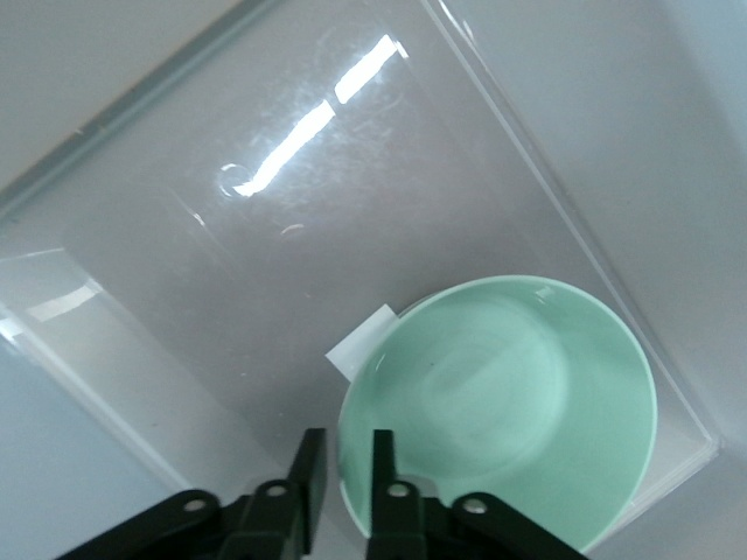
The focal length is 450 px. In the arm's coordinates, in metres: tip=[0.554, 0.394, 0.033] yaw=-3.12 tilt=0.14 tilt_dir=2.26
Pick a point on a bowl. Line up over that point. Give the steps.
Bowl: at (509, 384)
Going straight down, the gripper lands at: (348, 456)
Offset right in the image ≈ 0.075 m
Offset up in the image ≈ 0.007 m
Image right, in the arm's axes = (cos(yaw), sin(yaw)) = (cos(-3.12), sin(-3.12)) = (-1.000, -0.022)
Image up, in the arm's axes = (-sin(yaw), cos(yaw)) = (0.022, -1.000)
Move = offset right × image right + offset up × image up = 0.075 × (-1.000, -0.022) + 0.007 × (0.022, -1.000) = (-0.075, -0.009) m
Target = tip + move = (0.554, 0.394) + (-0.075, -0.009) = (0.479, 0.385) m
Length of the move = √((-0.075)² + (-0.009)²) = 0.076 m
Already lined up (within 0.02 m)? 0.076 ≥ 0.02, so no
